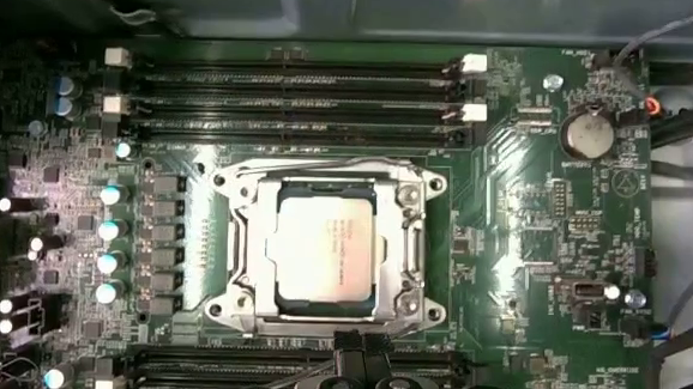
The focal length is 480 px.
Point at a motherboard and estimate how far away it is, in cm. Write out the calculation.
Position in the image: (198, 208)
Edge pixels: (302, 42), (302, 371)
Apparent size = 371 - 42 = 329 px
Real size ≈ 14.2 cm
Distance from the camera = focal length × real size / apparent size = 480 × 14.2 / 329 = 20.7 cm
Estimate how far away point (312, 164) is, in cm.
20.4
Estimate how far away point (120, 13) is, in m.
0.19
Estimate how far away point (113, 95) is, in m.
0.20
